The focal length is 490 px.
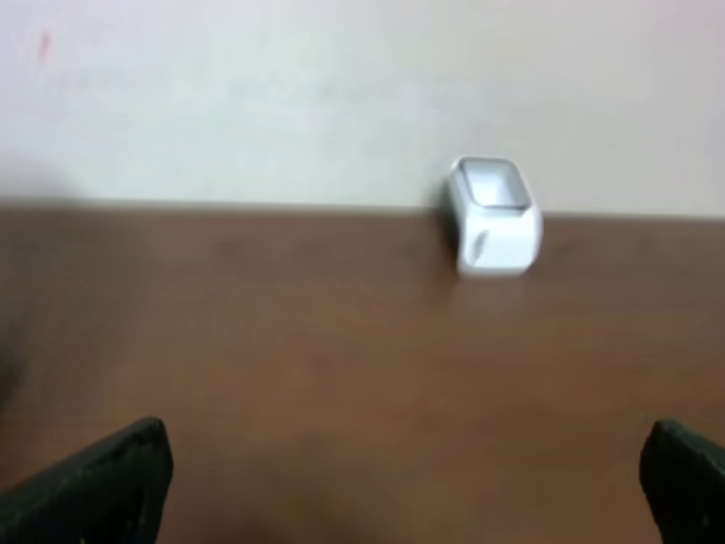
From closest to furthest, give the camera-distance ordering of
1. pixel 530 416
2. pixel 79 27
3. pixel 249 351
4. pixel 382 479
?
pixel 382 479
pixel 530 416
pixel 249 351
pixel 79 27

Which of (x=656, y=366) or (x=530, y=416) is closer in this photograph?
(x=530, y=416)

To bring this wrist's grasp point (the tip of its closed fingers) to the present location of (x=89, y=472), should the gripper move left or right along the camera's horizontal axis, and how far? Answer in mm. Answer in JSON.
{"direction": "left", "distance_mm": 48}

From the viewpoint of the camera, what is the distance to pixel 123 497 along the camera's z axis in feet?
0.277

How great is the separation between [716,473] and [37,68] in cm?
62.3

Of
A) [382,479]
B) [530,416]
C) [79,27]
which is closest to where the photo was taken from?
[382,479]

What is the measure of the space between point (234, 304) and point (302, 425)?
0.148 m

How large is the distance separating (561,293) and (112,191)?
51.4cm

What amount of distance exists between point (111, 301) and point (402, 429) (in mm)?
273

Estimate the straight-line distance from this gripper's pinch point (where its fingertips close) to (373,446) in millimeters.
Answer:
250

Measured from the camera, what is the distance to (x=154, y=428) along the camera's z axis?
9.5 centimetres

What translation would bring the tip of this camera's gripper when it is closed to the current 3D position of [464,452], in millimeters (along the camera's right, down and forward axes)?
(63, 90, 237)

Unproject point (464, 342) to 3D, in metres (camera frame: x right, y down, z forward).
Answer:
(0.091, 0.062, 0.429)

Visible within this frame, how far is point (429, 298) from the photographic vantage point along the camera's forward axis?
48.0cm

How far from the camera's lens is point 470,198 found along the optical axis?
1.692 feet

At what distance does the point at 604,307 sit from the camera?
0.493 m

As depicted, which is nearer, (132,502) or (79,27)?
(132,502)

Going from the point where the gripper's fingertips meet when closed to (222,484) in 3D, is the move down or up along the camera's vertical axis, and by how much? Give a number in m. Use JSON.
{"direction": "down", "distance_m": 0.094}

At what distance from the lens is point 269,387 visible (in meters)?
0.368

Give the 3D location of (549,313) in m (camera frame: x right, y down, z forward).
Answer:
(0.186, 0.041, 0.474)

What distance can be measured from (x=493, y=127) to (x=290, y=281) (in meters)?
0.319

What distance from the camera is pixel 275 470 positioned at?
31.1 centimetres

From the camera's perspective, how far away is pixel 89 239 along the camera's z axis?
516 mm

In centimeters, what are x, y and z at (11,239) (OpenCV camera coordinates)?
(-34.1, -3.2, 50.3)

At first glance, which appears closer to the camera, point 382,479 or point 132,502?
point 132,502

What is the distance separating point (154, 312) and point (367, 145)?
304 millimetres

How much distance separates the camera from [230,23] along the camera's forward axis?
50.5 centimetres
